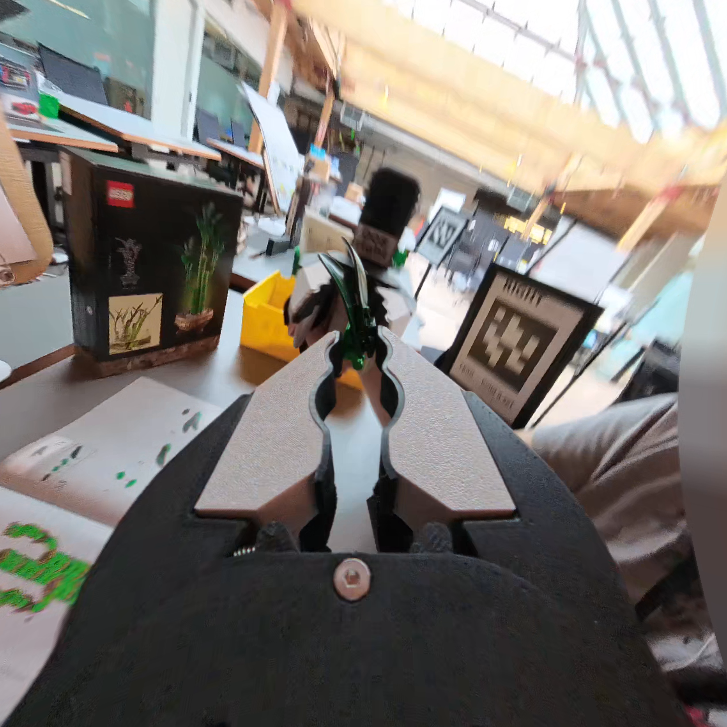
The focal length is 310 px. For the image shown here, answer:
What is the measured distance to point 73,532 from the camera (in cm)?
27.2

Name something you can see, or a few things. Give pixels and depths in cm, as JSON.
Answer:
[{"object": "white sheet", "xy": [109, 427], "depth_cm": 36.9}, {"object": "dark set box", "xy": [149, 269], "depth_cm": 39.9}, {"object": "table", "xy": [36, 387], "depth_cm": 37.4}]

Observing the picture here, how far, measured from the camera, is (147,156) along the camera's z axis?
6.750 ft

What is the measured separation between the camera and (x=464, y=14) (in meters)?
4.654

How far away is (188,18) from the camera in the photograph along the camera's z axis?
4.877 meters

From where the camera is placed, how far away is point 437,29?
478.0cm

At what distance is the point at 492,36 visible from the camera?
185.08 inches

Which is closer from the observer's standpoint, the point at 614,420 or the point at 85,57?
the point at 614,420

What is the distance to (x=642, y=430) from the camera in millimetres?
333

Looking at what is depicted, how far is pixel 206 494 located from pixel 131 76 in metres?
6.790

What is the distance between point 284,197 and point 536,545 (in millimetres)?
1471

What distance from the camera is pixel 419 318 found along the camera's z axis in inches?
50.61

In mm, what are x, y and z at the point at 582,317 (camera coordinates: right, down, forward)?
(389, -81, 560)

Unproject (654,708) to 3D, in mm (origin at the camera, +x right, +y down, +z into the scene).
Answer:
(38, 45, 41)

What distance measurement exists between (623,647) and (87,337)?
538 millimetres

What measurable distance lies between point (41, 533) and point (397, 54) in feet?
22.638

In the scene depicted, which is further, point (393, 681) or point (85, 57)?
point (85, 57)

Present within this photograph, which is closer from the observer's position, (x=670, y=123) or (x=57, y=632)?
(x=57, y=632)
